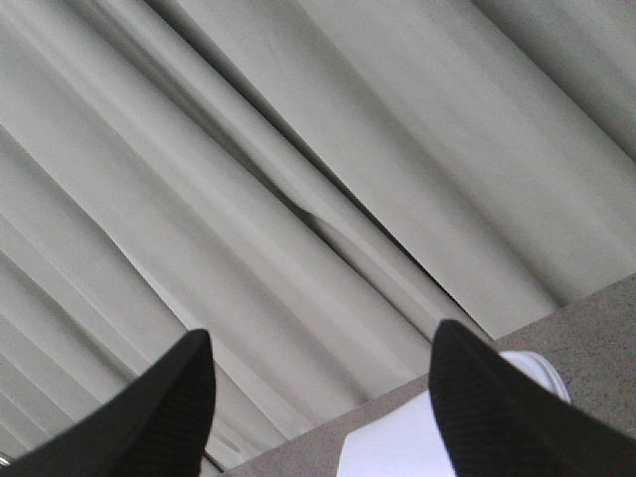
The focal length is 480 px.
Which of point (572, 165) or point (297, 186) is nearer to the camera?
point (572, 165)

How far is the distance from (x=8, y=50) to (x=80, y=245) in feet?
1.044

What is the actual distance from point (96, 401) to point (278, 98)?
75.1cm

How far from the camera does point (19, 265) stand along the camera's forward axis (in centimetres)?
91.9

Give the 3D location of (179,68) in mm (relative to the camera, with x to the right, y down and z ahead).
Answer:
(-189, -212, 649)

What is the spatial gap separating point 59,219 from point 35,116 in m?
0.176

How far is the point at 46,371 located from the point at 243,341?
0.493m

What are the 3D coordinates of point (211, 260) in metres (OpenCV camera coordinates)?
(-0.177, 0.053, 0.780)

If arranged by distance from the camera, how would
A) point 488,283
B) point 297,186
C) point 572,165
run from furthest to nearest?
1. point 297,186
2. point 488,283
3. point 572,165

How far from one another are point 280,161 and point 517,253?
0.325 m

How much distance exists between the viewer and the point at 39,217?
2.718 ft

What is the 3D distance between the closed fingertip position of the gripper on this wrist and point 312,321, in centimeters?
68.0

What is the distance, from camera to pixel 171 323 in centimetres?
86.8

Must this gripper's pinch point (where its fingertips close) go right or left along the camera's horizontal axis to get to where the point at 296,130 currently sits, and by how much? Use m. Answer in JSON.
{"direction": "left", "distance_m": 0.033}

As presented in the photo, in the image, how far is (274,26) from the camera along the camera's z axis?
1.912 feet

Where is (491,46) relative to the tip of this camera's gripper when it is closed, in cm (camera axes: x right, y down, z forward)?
(17.3, -21.8, 38.5)

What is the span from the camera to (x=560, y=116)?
0.507 metres

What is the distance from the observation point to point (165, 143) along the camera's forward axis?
0.689 m

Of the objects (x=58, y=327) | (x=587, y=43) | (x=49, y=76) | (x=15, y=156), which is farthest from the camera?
(x=58, y=327)

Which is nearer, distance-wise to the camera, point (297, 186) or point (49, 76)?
point (297, 186)

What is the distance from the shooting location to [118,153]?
754 mm

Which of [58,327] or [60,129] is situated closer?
[60,129]

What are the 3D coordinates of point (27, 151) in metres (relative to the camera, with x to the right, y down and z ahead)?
(-0.457, -0.119, 0.763)

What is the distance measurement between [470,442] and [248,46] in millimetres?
581

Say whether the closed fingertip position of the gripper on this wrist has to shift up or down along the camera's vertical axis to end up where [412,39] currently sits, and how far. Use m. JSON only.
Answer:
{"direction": "up", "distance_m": 0.238}

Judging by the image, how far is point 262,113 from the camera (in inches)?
25.75

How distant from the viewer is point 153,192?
0.767 metres
